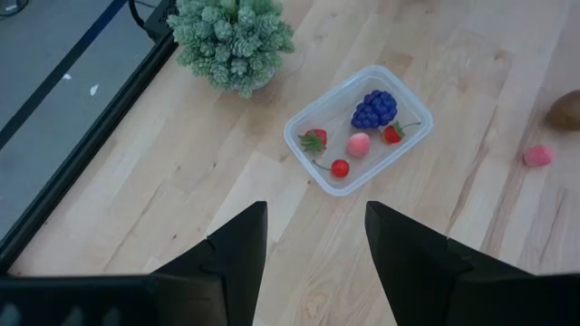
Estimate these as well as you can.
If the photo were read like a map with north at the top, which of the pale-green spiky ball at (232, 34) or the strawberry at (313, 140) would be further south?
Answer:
the strawberry
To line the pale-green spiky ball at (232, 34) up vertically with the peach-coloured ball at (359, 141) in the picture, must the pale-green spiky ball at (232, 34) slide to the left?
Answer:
no
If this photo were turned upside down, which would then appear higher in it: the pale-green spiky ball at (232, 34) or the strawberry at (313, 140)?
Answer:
the strawberry
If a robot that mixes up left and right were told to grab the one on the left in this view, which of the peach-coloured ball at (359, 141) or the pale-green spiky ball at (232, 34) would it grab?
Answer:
the peach-coloured ball
